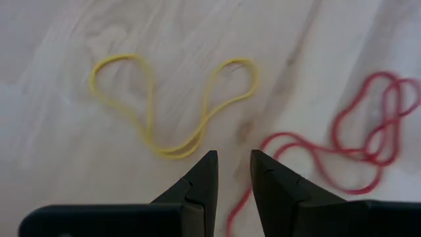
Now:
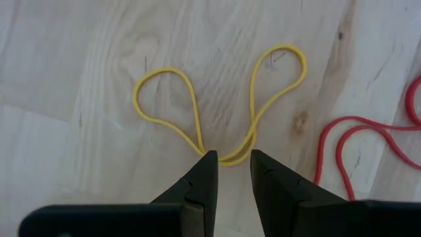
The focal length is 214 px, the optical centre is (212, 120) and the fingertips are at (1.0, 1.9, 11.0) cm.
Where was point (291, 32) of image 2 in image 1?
[248, 50]
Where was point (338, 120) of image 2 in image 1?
[278, 134]
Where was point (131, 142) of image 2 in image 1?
[78, 120]
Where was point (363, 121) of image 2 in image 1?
[298, 139]
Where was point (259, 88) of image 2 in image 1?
[213, 92]
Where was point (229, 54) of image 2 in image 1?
[192, 56]
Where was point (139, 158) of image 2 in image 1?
[83, 138]
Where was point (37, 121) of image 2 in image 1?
out of view
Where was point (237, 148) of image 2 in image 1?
[184, 143]
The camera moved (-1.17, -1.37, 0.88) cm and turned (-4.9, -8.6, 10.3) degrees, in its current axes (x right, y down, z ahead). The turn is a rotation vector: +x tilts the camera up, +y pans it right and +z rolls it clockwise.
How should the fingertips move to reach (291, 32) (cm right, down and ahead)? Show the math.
Match in image 1: (248, 50)
Lens distortion: small
Corrected for the turn = (248, 50) rotated by (4.9, 8.6, -10.3) degrees = (268, 18)
Disparity in x = 268 - 291 = -23 px
Pixels from centre = 268 - 212 = 56 px
Depth = (focal length * move right - pixels from centre * move ahead) / disparity = (214 * (-1.17) - 56 * 0.88) / (-23) = (-250.38 - 49.28) / (-23) = -299.66 / (-23) = 13.0 cm
Right of the camera = (x - centre x) * depth / focal length = (291 - 212) * 13.0 / 214 = 4.8 cm
Down from the camera = (y - centre y) * depth / focal length = (32 - 120) * 13.0 / 214 = -5.3 cm
Offset = (right, down, depth) - fingertips = (4.8, -5.3, 13.0) - (1.0, 1.9, 11.0) = (3.8, -7.2, 2.0) cm
Between the fingers? no
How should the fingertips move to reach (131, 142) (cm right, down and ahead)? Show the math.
Match in image 1: (78, 120)
Lens distortion: small
Corrected for the turn = (78, 120) rotated by (4.9, 8.6, -10.3) degrees = (119, 122)
Disparity in y = 122 - 142 = -20 px
Pixels from centre = 122 - 120 = 2 px
Depth = (focal length * move down - pixels from centre * move ahead) / disparity = (214 * (-1.37) - 2 * 0.88) / (-20) = (-293.18 - 1.76) / (-20) = -294.94 / (-20) = 14.7 cm
Right of the camera = (x - centre x) * depth / focal length = (131 - 212) * 14.7 / 214 = -5.6 cm
Down from the camera = (y - centre y) * depth / focal length = (142 - 120) * 14.7 / 214 = 1.5 cm
Offset = (right, down, depth) - fingertips = (-5.6, 1.5, 14.7) - (1.0, 1.9, 11.0) = (-6.6, -0.4, 3.7) cm
Between the fingers? no
